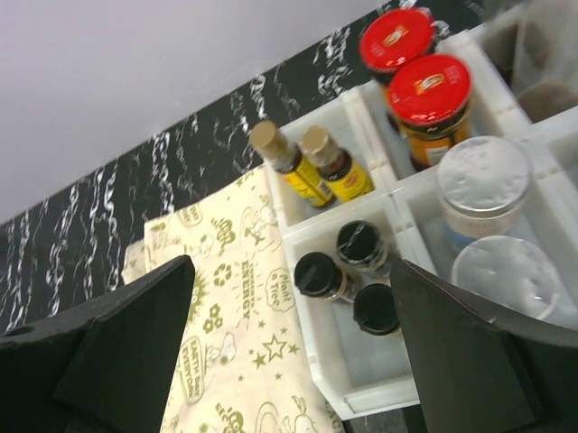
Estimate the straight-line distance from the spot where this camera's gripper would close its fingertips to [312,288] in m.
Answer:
0.167

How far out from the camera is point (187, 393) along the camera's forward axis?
40.7 centimetres

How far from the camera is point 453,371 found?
9.0cm

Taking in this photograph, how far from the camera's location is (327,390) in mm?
319

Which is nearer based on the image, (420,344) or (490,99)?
(420,344)

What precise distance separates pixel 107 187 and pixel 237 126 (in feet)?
0.990

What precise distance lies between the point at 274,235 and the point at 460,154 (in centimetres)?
24.0

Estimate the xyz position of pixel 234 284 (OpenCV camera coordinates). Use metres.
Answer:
(-0.072, 0.079, 0.437)

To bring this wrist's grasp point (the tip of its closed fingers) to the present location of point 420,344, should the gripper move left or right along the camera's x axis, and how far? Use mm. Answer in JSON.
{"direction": "right", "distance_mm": 43}

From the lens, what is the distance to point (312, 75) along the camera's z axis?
539mm

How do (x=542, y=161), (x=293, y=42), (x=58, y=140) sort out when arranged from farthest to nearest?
(x=58, y=140), (x=293, y=42), (x=542, y=161)

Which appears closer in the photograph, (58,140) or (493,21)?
(493,21)

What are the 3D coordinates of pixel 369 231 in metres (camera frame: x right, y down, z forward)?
(0.066, 0.009, 0.303)

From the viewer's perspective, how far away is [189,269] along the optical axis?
0.481 feet

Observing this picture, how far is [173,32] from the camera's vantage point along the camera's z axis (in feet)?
1.632

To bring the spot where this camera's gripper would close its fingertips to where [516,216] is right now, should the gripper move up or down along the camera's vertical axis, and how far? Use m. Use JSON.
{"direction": "up", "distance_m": 0.022}

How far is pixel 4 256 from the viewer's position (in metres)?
0.766

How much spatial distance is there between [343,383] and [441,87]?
28.6cm

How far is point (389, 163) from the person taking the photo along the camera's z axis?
349 millimetres

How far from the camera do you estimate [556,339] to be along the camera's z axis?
0.208 feet

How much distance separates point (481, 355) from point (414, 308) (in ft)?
0.142

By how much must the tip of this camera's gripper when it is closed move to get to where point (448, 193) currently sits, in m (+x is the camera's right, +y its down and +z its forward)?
(0.108, -0.038, 0.091)

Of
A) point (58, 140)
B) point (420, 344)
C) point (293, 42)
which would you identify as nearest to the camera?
point (420, 344)

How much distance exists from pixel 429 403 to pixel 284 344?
28.0 cm

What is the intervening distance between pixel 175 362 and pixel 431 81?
0.916 feet

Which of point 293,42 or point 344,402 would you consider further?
point 293,42

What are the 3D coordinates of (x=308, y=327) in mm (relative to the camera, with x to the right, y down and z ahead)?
(15, 101, 333)
